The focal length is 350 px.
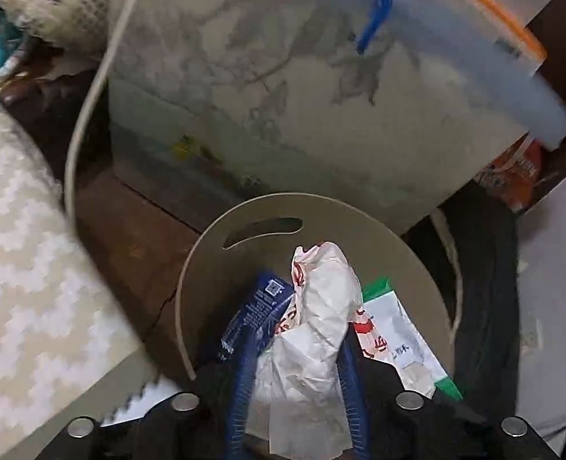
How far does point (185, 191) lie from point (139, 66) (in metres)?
0.166

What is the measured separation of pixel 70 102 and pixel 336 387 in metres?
0.449

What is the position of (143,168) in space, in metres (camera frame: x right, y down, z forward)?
(-0.185, -0.084, 0.434)

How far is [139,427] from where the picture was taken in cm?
6.4

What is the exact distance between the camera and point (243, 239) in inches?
11.62

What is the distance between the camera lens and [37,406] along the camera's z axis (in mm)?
127

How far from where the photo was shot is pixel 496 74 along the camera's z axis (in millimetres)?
185

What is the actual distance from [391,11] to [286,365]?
204mm

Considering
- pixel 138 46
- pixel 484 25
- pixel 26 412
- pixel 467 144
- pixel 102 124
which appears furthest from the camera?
pixel 102 124

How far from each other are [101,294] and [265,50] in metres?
0.214

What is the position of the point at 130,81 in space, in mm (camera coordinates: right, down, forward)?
(-168, -165, 334)

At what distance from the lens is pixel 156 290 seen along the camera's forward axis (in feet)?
1.454

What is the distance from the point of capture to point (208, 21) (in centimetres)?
25.2

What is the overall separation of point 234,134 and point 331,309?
250mm

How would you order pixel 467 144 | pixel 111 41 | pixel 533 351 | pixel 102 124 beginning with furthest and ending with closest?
1. pixel 533 351
2. pixel 102 124
3. pixel 467 144
4. pixel 111 41

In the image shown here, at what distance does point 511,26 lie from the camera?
0.184m

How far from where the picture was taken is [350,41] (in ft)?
0.735

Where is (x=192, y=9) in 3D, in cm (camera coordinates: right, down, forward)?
(-7.8, -18.8, 24.8)

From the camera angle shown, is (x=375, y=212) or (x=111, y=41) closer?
(x=111, y=41)

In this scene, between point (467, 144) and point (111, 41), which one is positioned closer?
point (111, 41)

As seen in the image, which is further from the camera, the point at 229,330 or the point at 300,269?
the point at 229,330

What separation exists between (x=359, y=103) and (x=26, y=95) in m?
0.363

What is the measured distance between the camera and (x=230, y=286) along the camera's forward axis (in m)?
0.324
